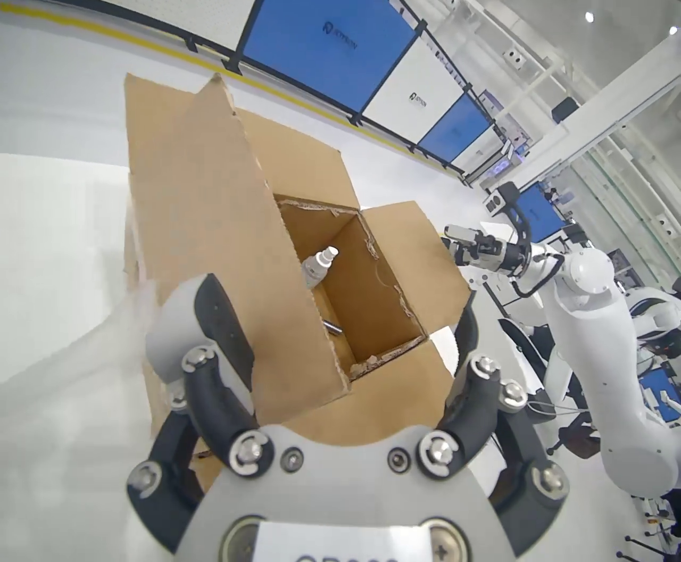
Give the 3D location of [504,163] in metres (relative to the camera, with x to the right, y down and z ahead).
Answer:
(3.046, -2.276, 4.789)

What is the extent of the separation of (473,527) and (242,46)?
2.64 meters

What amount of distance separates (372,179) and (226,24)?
5.273 feet

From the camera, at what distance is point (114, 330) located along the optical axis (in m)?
0.28

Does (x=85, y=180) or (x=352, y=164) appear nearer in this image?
(x=85, y=180)

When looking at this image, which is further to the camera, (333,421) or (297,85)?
(297,85)

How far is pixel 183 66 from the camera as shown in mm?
1547

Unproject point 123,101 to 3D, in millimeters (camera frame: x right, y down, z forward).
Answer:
(-1101, -884, 1155)

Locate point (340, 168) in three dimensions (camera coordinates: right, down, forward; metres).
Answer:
(-0.009, -0.192, 0.432)

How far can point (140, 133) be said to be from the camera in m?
0.22

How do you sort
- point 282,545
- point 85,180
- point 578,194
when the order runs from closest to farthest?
point 282,545 < point 85,180 < point 578,194

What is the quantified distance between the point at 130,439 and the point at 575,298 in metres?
0.62

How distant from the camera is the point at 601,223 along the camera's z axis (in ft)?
16.51

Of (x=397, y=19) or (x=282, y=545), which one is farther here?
(x=397, y=19)

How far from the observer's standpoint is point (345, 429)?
0.709ft

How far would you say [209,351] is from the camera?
0.272ft

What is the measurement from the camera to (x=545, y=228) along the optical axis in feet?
15.25

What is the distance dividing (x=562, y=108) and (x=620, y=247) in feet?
10.60

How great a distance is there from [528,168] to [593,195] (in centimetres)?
183.6

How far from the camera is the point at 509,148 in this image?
4489 mm

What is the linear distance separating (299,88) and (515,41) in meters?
4.93

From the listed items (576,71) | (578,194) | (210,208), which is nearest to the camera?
(210,208)

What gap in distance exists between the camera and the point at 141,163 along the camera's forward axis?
8.08 inches
